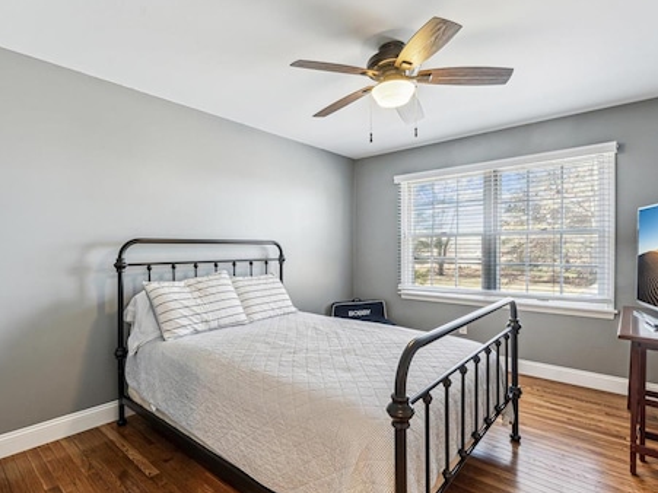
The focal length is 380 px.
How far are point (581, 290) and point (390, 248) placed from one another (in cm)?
196

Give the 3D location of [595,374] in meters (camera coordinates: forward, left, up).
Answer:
(3.31, -2.28, -1.09)

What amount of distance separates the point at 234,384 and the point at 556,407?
2.52 metres

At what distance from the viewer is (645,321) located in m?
2.40

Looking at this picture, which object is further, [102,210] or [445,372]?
[102,210]

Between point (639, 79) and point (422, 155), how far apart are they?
1982 mm

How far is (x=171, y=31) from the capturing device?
79.6 inches

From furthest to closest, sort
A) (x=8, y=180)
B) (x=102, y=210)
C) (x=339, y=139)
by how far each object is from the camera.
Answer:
(x=339, y=139), (x=102, y=210), (x=8, y=180)

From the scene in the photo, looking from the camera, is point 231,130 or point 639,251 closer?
point 639,251

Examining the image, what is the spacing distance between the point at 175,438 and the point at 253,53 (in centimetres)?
231

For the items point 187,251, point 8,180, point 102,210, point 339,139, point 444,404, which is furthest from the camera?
point 339,139

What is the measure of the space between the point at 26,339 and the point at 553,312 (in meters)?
4.11

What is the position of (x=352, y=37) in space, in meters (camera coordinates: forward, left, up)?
(2.09, -0.12, 1.16)

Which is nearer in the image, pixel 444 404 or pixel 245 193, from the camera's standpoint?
pixel 444 404

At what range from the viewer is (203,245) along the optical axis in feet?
10.6

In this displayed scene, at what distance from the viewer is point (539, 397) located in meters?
3.13

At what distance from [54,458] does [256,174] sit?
2.66 metres

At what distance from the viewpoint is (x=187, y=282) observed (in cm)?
277

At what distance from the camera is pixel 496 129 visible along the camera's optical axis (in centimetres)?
379

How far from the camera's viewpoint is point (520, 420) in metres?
2.75

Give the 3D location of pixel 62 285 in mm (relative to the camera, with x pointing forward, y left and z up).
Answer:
(2397, 1758, -252)

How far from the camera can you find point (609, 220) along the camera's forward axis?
326 cm

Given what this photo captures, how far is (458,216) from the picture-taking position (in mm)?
4137
